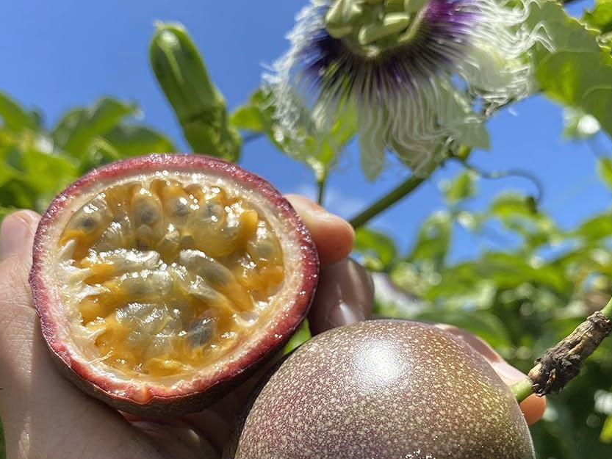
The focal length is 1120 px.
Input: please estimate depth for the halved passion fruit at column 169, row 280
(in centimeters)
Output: About 27.1 cm from the camera.
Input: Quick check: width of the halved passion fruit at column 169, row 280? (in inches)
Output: I'd say 2.5 in.
